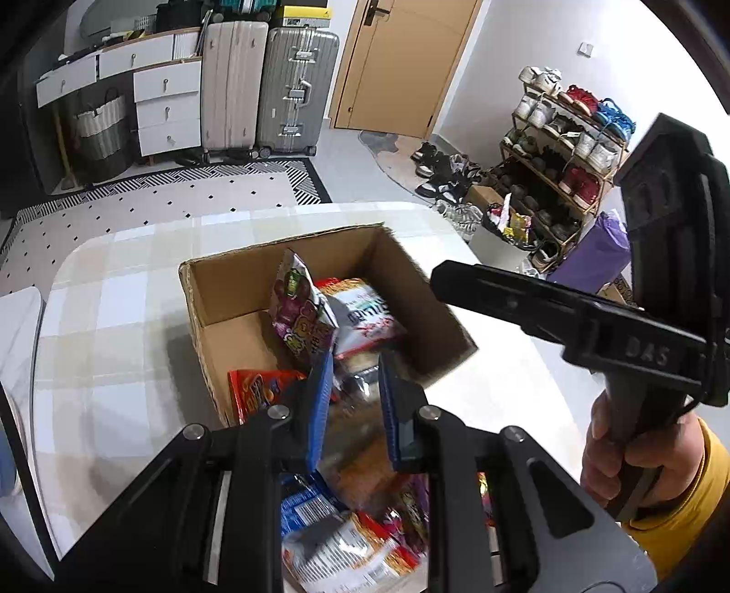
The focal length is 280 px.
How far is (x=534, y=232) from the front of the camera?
76.47 inches

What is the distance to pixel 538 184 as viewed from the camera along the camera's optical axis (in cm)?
200.2

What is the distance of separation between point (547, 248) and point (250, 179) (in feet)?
7.18

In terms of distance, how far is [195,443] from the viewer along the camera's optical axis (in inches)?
2.39

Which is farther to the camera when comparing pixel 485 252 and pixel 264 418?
pixel 485 252

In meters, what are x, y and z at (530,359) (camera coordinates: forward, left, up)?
(0.462, -0.323, -0.119)

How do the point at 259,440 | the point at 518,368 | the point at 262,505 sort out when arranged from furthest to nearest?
the point at 518,368 → the point at 259,440 → the point at 262,505

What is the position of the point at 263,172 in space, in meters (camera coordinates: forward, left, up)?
(1.682, 0.672, 0.844)

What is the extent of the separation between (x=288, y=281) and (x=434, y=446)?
248mm

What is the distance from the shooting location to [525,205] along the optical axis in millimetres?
1982

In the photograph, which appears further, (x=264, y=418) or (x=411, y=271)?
(x=411, y=271)

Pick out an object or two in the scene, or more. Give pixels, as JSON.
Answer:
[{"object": "yellow sleeve", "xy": [683, 526]}, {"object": "purple snack bag", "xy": [300, 315]}, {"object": "checked tablecloth", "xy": [115, 342]}, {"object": "red bag", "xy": [259, 388]}, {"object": "open cardboard box", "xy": [193, 301]}]

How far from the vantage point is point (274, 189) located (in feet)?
5.16

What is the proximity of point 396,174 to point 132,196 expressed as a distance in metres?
1.92

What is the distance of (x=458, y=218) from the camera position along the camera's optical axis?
1627 millimetres

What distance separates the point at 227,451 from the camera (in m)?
0.06

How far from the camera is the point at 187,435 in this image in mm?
63

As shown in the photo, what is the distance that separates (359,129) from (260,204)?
179.0 centimetres
